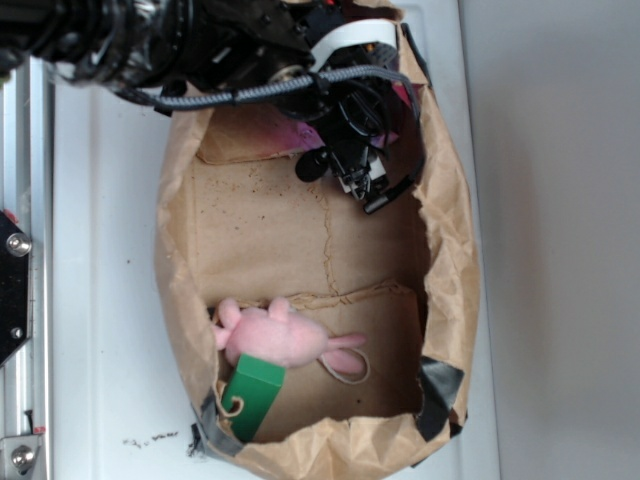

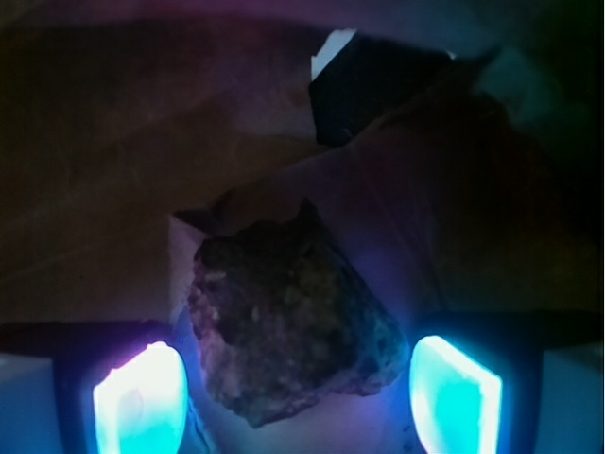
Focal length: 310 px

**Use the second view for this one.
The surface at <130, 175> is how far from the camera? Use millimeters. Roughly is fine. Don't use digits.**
Ninety-one millimetres

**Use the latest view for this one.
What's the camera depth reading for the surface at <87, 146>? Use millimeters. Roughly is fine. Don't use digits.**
Ninety millimetres

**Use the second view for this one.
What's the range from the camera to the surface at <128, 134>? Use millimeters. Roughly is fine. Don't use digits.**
Ninety-one millimetres

